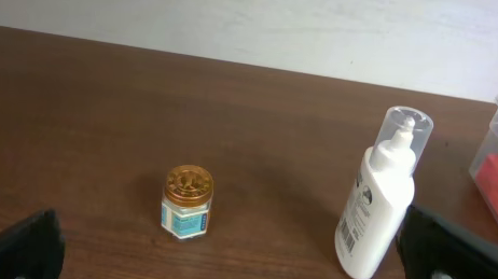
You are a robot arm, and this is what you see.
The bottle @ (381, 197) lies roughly 0.170 m from the fingertips.
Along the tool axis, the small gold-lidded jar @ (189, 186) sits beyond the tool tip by 0.148 m.
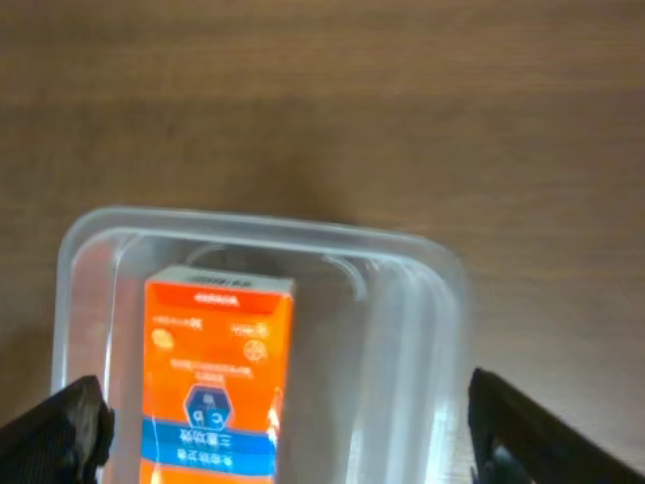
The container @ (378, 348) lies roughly 0.157 m from the fingertips.
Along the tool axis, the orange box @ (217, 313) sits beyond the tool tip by 0.067 m.
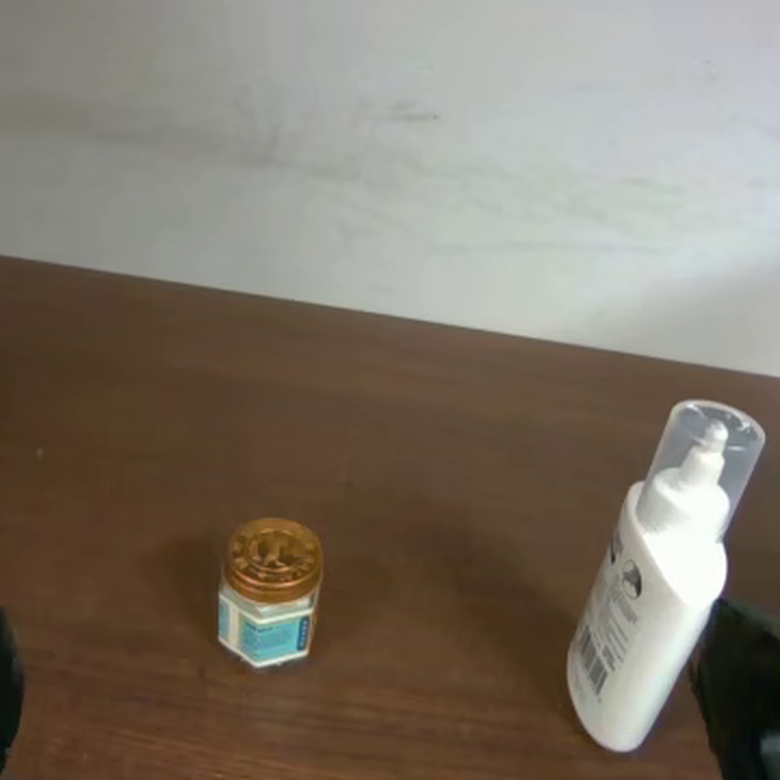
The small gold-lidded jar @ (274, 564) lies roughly 0.187 m from the fingertips.
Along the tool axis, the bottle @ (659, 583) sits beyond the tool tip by 0.109 m.
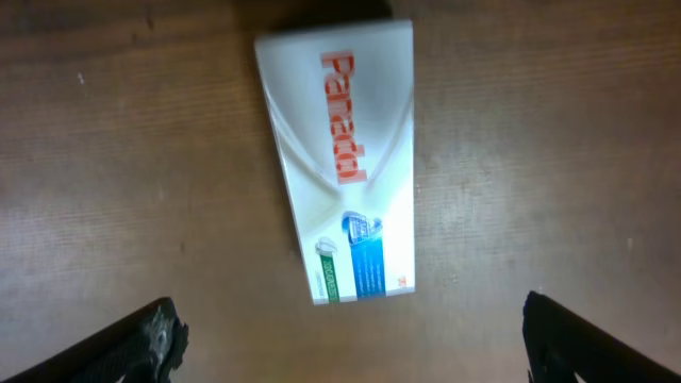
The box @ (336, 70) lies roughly 0.077 m from the fingertips.
